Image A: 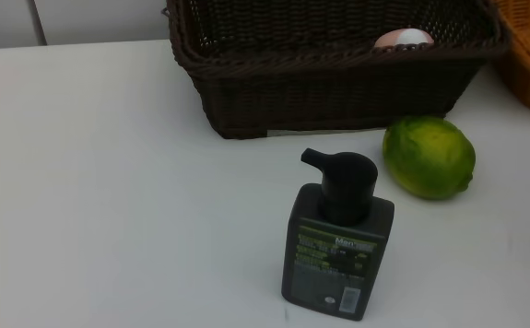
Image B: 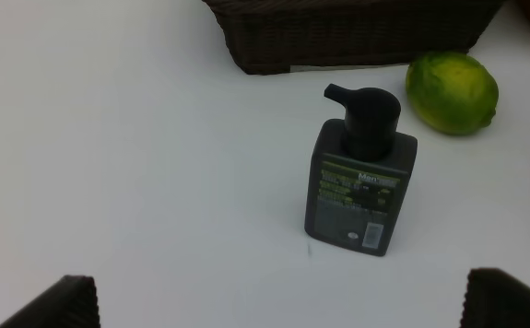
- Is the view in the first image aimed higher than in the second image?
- yes
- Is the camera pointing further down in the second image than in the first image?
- yes
